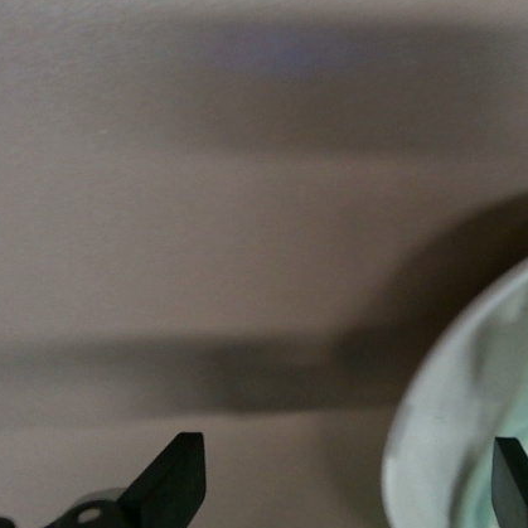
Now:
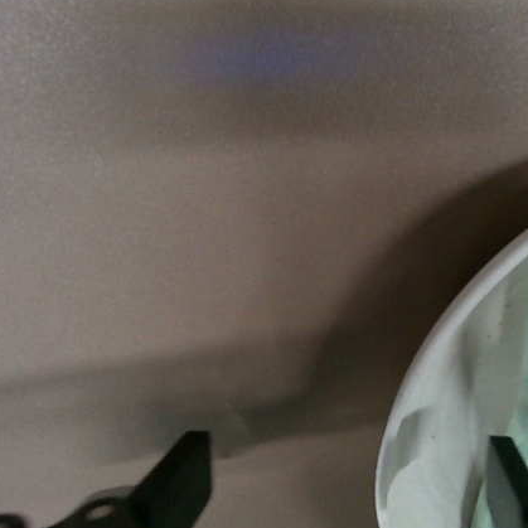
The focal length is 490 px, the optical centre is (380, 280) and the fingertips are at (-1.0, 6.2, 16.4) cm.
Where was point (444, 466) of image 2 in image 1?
[444, 446]
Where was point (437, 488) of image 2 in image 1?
[435, 466]
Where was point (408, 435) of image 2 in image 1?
[416, 417]
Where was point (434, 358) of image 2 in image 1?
[448, 350]
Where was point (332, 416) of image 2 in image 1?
[350, 390]
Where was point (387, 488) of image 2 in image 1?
[392, 462]
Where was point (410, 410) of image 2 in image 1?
[419, 396]
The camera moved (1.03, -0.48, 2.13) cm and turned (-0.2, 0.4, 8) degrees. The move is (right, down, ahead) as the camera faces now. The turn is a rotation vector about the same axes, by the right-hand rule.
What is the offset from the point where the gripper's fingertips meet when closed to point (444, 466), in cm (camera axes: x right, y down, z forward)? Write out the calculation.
Match in image 1: (444, 446)
Lens distortion: small
Without the rotation = (444, 446) rotated by (0.2, -0.4, -8) degrees = (463, 434)
Parallax in y = 434 - 466 = -32 px
Pixels from centre = 434 - 280 = 154 px
Depth = (focal length * move down - pixels from centre * move ahead) / parallax = (490 * (-0.48) - 154 * 2.13) / (-32) = (-235.2 - 328.02) / (-32) = -563.22 / (-32) = 17.6 cm
Right of the camera = (x - centre x) * depth / focal length = (444 - 380) * 17.6 / 490 = 2.3 cm
Down from the camera = (y - centre y) * depth / focal length = (466 - 280) * 17.6 / 490 = 6.7 cm
Offset = (right, down, depth) - fingertips = (2.3, 6.7, 17.6) - (-1.0, 6.2, 16.4) = (3.3, 0.5, 1.2) cm
Would closing now pinch that exact spot? maybe
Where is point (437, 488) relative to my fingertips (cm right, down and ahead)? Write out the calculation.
Match in image 1: (435, 466)
Lens distortion: small
Without the rotation = (435, 466) rotated by (0.2, -0.4, -8) degrees = (457, 455)
Parallax in y = 455 - 488 = -33 px
Pixels from centre = 455 - 280 = 175 px
Depth = (focal length * move down - pixels from centre * move ahead) / parallax = (490 * (-0.48) - 175 * 2.13) / (-33) = (-235.2 - 372.75) / (-33) = -607.95 / (-33) = 18.4 cm
Right of the camera = (x - centre x) * depth / focal length = (437 - 380) * 18.4 / 490 = 2.1 cm
Down from the camera = (y - centre y) * depth / focal length = (488 - 280) * 18.4 / 490 = 7.8 cm
Offset = (right, down, depth) - fingertips = (2.1, 7.8, 18.4) - (-1.0, 6.2, 16.4) = (3.1, 1.6, 2.0) cm
Would closing now pinch that exact spot? no
